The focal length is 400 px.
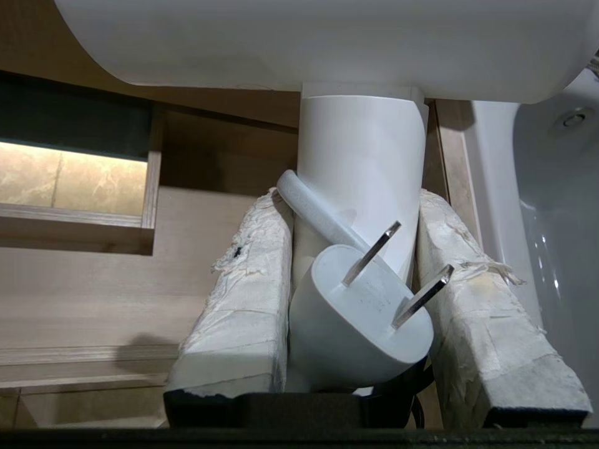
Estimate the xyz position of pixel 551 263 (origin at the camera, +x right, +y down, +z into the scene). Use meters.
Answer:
(0.772, 0.119, 1.183)

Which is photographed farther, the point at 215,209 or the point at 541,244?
the point at 541,244

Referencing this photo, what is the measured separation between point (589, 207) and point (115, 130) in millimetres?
1223

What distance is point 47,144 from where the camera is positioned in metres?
0.71

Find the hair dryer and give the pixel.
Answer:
[355,143]

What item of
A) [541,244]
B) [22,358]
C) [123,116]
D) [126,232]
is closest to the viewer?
[22,358]

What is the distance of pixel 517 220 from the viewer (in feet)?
1.90

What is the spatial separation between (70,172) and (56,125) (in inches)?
3.78

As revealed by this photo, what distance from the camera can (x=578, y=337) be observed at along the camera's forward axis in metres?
1.10

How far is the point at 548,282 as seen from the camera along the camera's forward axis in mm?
1160

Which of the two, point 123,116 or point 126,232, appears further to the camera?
point 123,116

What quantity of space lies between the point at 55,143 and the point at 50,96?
0.10m

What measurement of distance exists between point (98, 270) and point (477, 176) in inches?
24.28

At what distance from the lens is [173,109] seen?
2.169ft

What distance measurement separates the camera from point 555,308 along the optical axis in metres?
1.14

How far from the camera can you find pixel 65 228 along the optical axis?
589 mm

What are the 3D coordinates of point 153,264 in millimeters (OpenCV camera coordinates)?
(-251, 69, 700)

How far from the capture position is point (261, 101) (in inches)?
23.92
